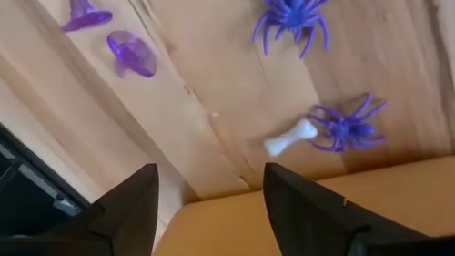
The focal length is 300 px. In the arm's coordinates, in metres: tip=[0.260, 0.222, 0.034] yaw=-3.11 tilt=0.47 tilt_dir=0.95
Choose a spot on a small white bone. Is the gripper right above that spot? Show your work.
Small white bone: at (289, 138)
Spot straight below the gripper: (235, 111)
Gap right in the picture: about 0.028 m
Gap up in the picture: about -0.012 m
Picture right, in the arm's axes = (cos(yaw), sin(yaw)) = (cos(-3.11), sin(-3.11)) = (-1.000, -0.032)
Picture up, in the arm's axes = (-sin(yaw), cos(yaw)) = (0.032, -1.000)
Move = gap right * picture right + gap up * picture up = 0.028 * (-1.000, -0.032) + (-0.012) * (0.032, -1.000) = (-0.028, 0.011) m
Goal = tip + move = (0.260, 0.222) + (-0.028, 0.011) = (0.232, 0.233) m
Length of the move = sqrt((-0.028)^2 + 0.011^2) = 0.030 m
Lined up (within 0.02 m)? 0.030 >= 0.02, so no
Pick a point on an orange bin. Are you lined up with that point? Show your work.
Orange bin: at (232, 230)
Spot straight below the gripper: (235, 111)
Gap right in the picture: about 0.010 m
Gap up in the picture: about -0.050 m
Picture right, in the arm's axes = (cos(yaw), sin(yaw)) = (cos(-3.11), sin(-3.11)) = (-1.000, -0.032)
Picture up, in the arm's axes = (-sin(yaw), cos(yaw)) = (0.032, -1.000)
Move = gap right * picture right + gap up * picture up = 0.010 * (-1.000, -0.032) + (-0.050) * (0.032, -1.000) = (-0.012, 0.050) m
Goal = tip + move = (0.260, 0.222) + (-0.012, 0.050) = (0.248, 0.272) m
Length of the move = sqrt((-0.012)^2 + 0.050^2) = 0.051 m
Lined up (within 0.02 m)? 0.051 >= 0.02, so no
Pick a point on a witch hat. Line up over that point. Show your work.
Witch hat: at (81, 11)
Spot straight below the gripper: (235, 111)
Gap right in the picture: about -0.069 m
Gap up in the picture: about 0.040 m
Picture right, in the arm's axes = (cos(yaw), sin(yaw)) = (cos(-3.11), sin(-3.11)) = (-1.000, -0.032)
Picture up, in the arm's axes = (-sin(yaw), cos(yaw)) = (0.032, -1.000)
Move = gap right * picture right + gap up * picture up = -0.069 * (-1.000, -0.032) + 0.040 * (0.032, -1.000) = (0.070, -0.038) m
Goal = tip + move = (0.260, 0.222) + (0.070, -0.038) = (0.330, 0.184) m
Length of the move = sqrt(0.070^2 + (-0.038)^2) = 0.080 m
Lined up already (within 0.02 m)? 0.080 >= 0.02, so no
